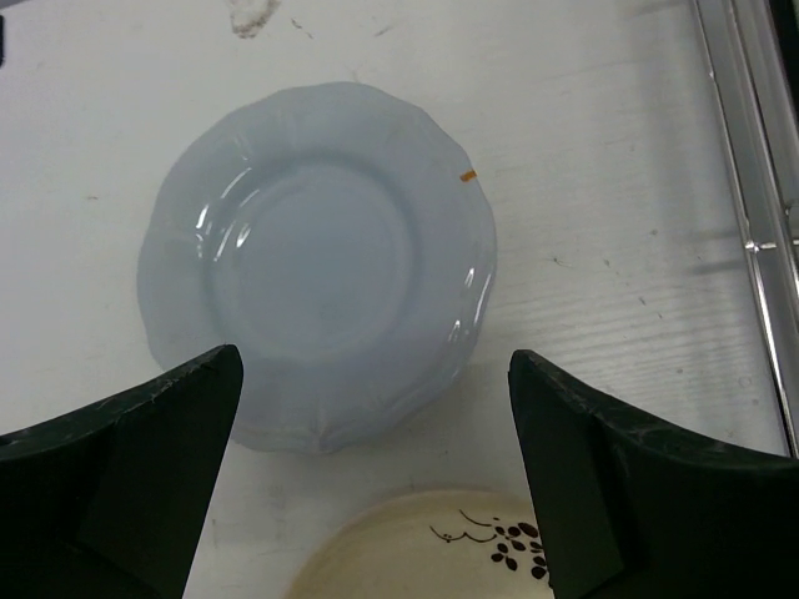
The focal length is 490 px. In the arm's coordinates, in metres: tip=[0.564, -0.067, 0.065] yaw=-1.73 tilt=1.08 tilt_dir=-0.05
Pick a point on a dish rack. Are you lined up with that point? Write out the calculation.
Dish rack: pixel (750, 38)
Spot straight below the gripper: (402, 368)
Gap right in the picture ≈ 0.136 m
Gap up in the picture ≈ 0.123 m
Picture right, in the arm's axes = (cos(yaw), sin(yaw)) = (cos(-1.73), sin(-1.73)) = (-0.159, -0.987)
Picture up, in the arm's axes = (-sin(yaw), cos(yaw)) = (0.987, -0.159)
Move = gap right × picture right + gap up × picture up = 0.136 × (-0.159, -0.987) + 0.123 × (0.987, -0.159) = (0.100, -0.154) m
Goal = tip + move = (0.564, -0.067) + (0.100, -0.154) = (0.664, -0.221) m
Distance to move = √(0.100² + (-0.154)²) = 0.184 m
Lined up (within 0.02 m)? 0.184 ≥ 0.02, so no
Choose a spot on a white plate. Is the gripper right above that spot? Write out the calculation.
White plate: pixel (320, 240)
Spot straight below the gripper: (402, 368)
Gap right in the picture ≈ -0.036 m
Gap up in the picture ≈ 0.055 m
Picture right, in the arm's axes = (cos(yaw), sin(yaw)) = (cos(-1.73), sin(-1.73)) = (-0.159, -0.987)
Picture up, in the arm's axes = (-sin(yaw), cos(yaw)) = (0.987, -0.159)
Move = gap right × picture right + gap up × picture up = -0.036 × (-0.159, -0.987) + 0.055 × (0.987, -0.159) = (0.060, 0.027) m
Goal = tip + move = (0.564, -0.067) + (0.060, 0.027) = (0.624, -0.040) m
Distance to move = √(0.060² + 0.027²) = 0.066 m
Lined up (within 0.02 m)? 0.066 ≥ 0.02, so no
